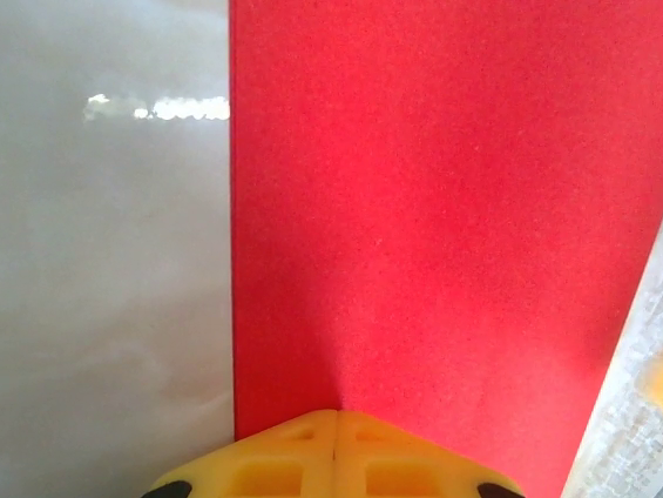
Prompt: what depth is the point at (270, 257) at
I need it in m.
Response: 0.067 m

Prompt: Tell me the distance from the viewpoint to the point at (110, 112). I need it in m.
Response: 0.049 m

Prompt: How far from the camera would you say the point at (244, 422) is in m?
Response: 0.075 m

